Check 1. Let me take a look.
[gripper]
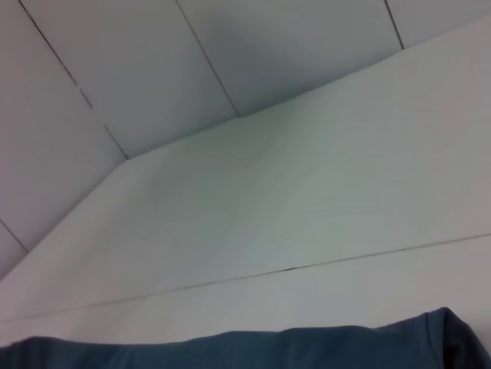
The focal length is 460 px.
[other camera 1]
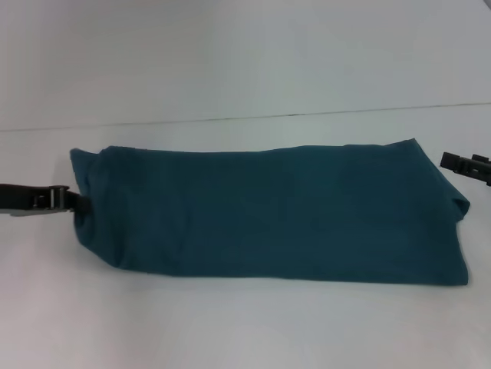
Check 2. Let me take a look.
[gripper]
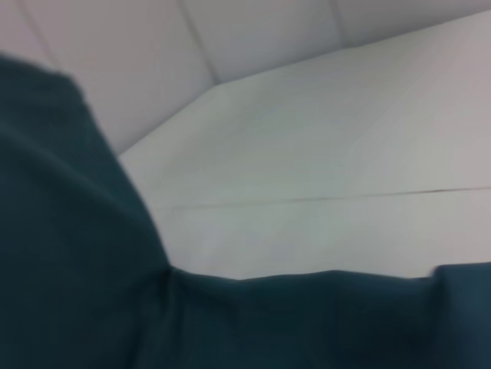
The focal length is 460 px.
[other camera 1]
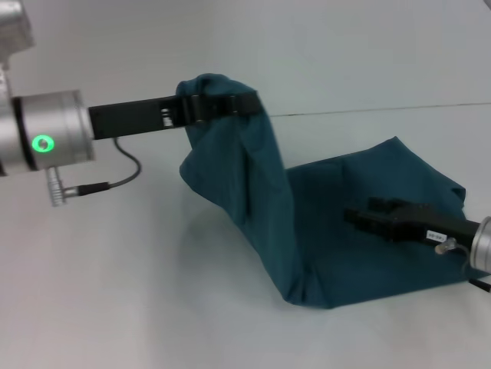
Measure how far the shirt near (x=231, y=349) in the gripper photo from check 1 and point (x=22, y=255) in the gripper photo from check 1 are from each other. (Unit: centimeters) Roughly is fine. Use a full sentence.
The estimated distance from point (x=22, y=255) in the gripper photo from check 1 to the shirt near (x=231, y=349) in the gripper photo from check 1 is 77 centimetres.
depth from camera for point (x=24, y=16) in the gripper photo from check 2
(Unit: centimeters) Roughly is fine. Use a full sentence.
The camera sees point (x=24, y=16) in the gripper photo from check 2 at a depth of 86 centimetres.
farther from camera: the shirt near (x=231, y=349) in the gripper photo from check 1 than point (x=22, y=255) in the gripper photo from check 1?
no
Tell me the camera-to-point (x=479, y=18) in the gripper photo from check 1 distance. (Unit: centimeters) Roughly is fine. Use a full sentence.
Point (x=479, y=18) in the gripper photo from check 1 appears at a camera distance of 82 centimetres.
